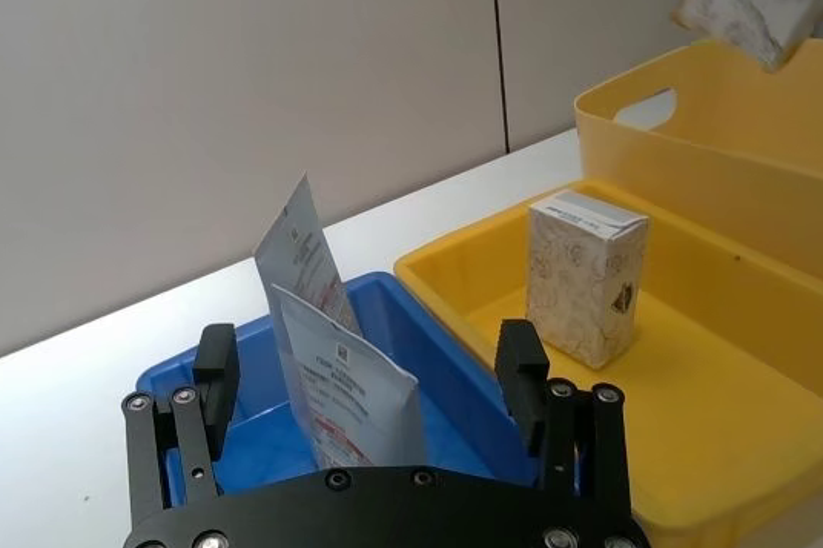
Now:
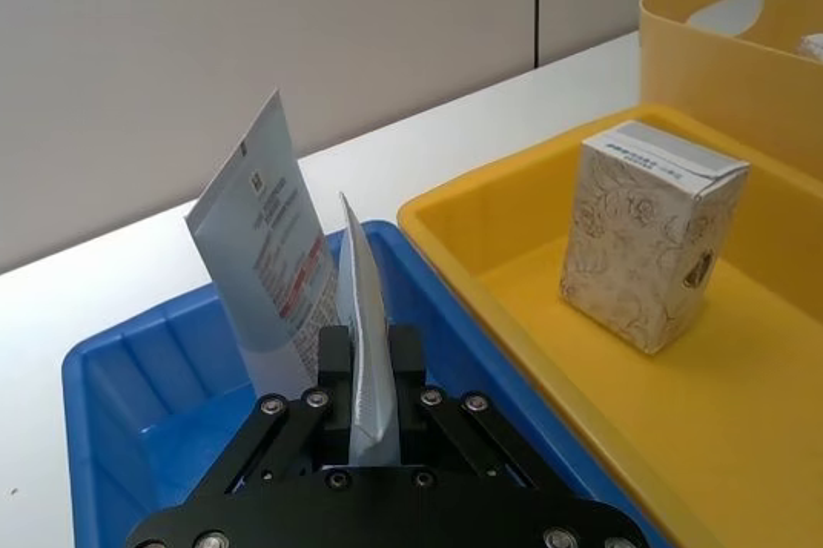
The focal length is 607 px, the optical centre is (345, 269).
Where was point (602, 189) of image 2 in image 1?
[547, 240]
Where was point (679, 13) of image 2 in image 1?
[606, 111]
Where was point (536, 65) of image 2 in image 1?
[508, 150]
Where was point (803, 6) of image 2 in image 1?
[711, 101]
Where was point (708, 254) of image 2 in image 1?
[628, 285]
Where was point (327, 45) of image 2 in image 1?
[334, 139]
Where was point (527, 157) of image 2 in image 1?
[494, 221]
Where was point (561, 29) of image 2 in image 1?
[526, 121]
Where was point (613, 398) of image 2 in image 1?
hidden
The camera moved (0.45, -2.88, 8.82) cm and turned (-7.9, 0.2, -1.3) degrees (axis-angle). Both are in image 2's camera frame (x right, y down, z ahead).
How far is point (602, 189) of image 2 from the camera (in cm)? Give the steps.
In image 1: (547, 240)
Lens distortion: small
Without the rotation = (547, 240) rotated by (7.9, -0.2, 1.3) degrees = (549, 160)
Disparity in x = 549 - 602 = -53 px
Pixels from centre = 549 - 345 = 204 px
Depth = (focal length * move right - pixels from centre * move ahead) / disparity = (607 * 0.45 - 204 * 8.82) / (-53) = (273.15 - 1799.28) / (-53) = -1526.13 / (-53) = 28.8 cm
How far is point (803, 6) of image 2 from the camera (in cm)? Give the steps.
In image 1: (711, 101)
Lens distortion: small
Without the rotation = (711, 101) rotated by (7.9, -0.2, 1.3) degrees = (731, 16)
Disparity in x = 731 - 803 = -72 px
Pixels from centre = 731 - 345 = 386 px
Depth = (focal length * move right - pixels from centre * move ahead) / disparity = (607 * 0.45 - 386 * 8.82) / (-72) = (273.15 - 3404.52) / (-72) = -3131.37 / (-72) = 43.5 cm
